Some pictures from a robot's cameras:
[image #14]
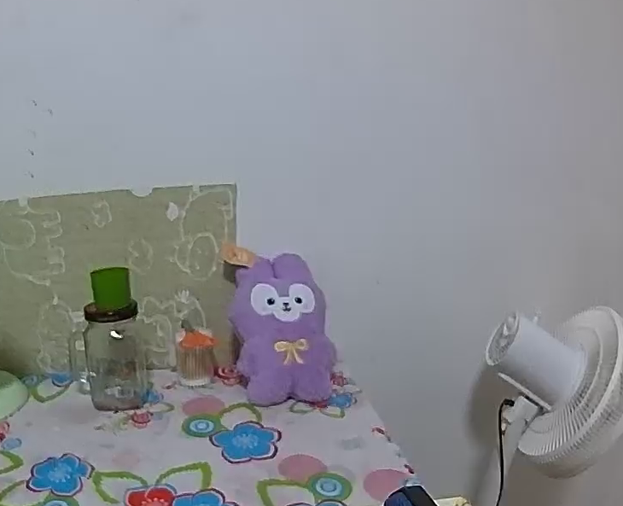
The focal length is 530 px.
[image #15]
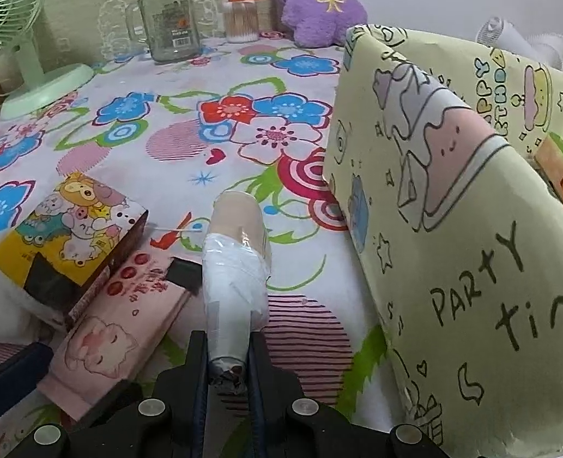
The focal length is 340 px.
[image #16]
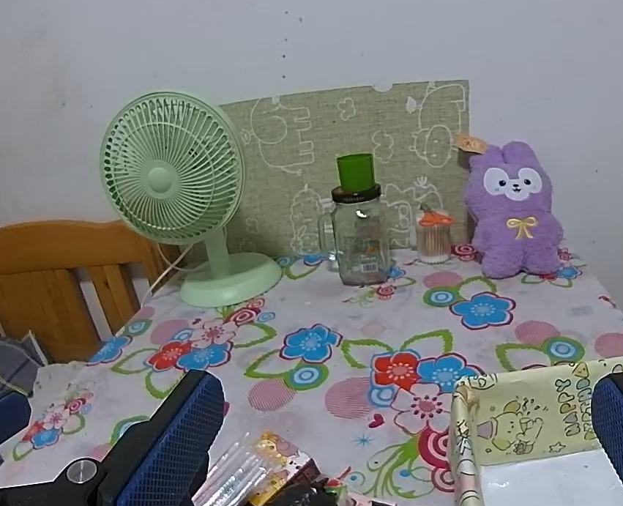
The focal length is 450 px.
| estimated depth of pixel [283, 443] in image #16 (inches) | 12.6 |
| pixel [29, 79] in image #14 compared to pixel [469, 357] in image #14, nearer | pixel [29, 79] in image #14 |
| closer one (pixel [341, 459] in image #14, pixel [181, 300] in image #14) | pixel [341, 459] in image #14 |
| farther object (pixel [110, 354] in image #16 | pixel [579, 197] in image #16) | pixel [579, 197] in image #16 |
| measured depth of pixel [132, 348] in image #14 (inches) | 25.5 |
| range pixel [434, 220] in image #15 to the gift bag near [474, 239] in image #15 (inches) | 0.7 |
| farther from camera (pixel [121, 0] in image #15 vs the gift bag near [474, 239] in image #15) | pixel [121, 0] in image #15 |
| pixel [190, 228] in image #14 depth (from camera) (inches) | 30.4 |
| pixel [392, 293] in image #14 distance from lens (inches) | 34.3 |
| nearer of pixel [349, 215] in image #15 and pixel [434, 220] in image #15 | pixel [434, 220] in image #15 |
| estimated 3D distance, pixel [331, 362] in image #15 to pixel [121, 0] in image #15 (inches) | 24.8 |
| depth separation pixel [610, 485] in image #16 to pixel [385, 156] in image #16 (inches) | 19.4 |
